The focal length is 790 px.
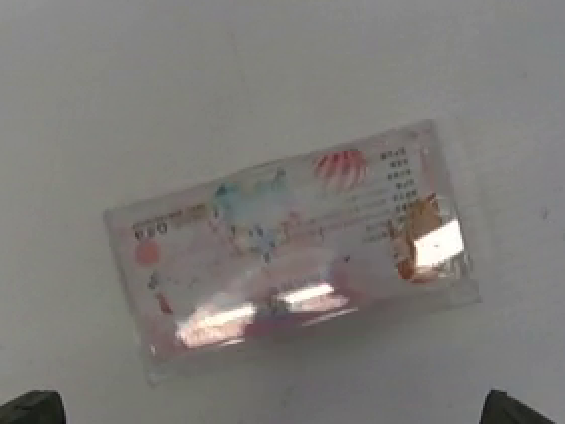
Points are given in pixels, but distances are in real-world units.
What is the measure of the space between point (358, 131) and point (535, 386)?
4.19 inches

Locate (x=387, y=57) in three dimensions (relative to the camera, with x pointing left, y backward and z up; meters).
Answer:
(-0.036, -0.276, 0.052)

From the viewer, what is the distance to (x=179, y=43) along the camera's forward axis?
28.5 cm

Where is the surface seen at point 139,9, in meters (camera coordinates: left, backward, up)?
(0.049, -0.287, 0.070)

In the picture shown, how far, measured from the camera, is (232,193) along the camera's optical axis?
0.276 m

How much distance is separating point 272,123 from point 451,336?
9.6 cm

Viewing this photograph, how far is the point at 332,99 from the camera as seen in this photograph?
0.909ft

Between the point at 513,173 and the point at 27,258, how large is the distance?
0.569 feet

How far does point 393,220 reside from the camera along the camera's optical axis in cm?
26.7

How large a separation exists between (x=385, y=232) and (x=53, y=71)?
130 mm

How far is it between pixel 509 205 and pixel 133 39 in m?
0.142

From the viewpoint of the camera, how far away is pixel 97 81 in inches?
11.32

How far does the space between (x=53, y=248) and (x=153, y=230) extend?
3.8 cm

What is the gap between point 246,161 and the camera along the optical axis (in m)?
0.279

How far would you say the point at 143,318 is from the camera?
279mm

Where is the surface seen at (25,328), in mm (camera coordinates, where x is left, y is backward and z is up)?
(93, -285, -42)

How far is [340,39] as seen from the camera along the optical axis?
27.8 cm

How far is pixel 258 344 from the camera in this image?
0.274 m
